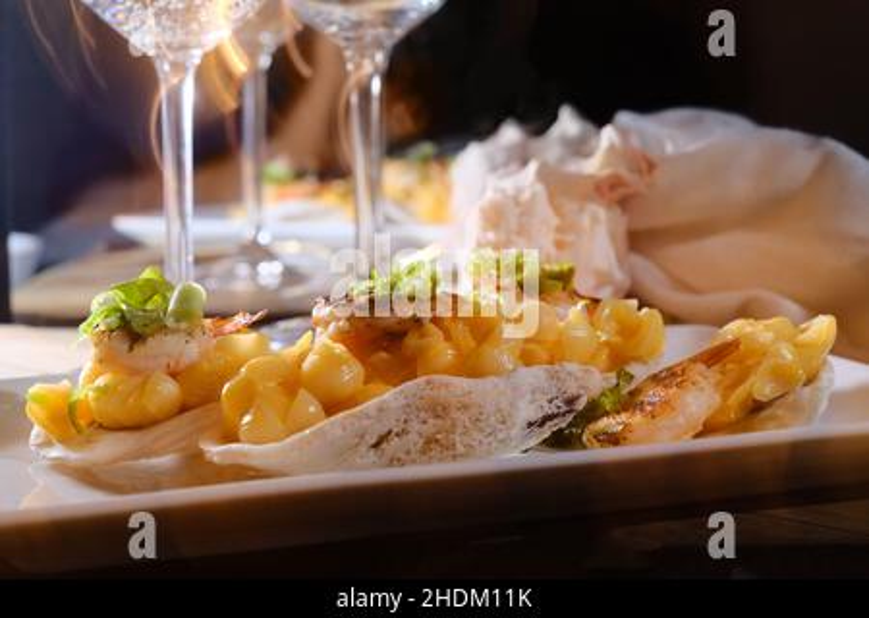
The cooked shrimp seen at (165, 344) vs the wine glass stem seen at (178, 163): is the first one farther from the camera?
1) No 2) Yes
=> 1) No
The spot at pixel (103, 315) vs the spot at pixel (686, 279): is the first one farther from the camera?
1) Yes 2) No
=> 2) No
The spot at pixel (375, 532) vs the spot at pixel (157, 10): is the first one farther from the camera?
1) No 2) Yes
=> 1) No
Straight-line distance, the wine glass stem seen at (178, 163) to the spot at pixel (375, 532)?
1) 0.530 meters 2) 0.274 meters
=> 2) 0.274 meters
